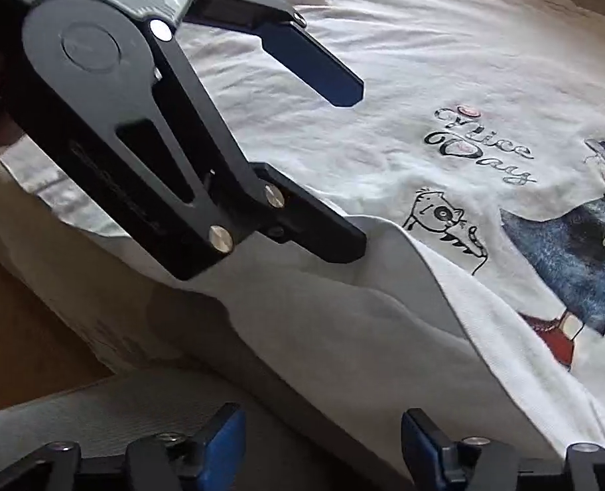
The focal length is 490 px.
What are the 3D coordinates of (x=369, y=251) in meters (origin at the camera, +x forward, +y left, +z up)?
(0.163, -0.022, -0.002)

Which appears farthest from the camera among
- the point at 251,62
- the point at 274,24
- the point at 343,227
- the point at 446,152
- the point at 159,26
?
the point at 251,62

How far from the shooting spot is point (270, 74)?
331 mm

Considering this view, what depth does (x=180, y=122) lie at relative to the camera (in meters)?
0.133

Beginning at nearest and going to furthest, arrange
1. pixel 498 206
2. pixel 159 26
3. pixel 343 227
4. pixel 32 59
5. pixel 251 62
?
pixel 32 59 → pixel 159 26 → pixel 343 227 → pixel 498 206 → pixel 251 62

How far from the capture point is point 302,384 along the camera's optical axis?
172mm

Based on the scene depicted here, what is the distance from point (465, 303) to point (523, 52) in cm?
29.7

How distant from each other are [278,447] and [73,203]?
0.603 ft

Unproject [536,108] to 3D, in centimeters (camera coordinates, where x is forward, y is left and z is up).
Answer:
(29.1, -15.1, 9.4)

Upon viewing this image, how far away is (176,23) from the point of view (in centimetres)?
14.3

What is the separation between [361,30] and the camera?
0.379 metres

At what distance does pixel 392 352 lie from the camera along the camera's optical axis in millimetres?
152

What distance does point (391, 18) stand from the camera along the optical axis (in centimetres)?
39.9

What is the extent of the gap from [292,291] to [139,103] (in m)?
0.085

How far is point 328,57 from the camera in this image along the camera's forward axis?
212 millimetres

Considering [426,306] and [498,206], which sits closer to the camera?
[426,306]

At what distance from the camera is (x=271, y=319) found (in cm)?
17.9

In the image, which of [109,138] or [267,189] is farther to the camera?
[267,189]

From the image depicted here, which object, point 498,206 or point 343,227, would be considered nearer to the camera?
point 343,227

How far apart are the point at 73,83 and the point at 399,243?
107mm

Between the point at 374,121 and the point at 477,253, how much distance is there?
0.371 ft

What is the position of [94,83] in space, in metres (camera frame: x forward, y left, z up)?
(0.111, 0.051, 0.041)

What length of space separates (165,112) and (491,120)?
21.7 cm
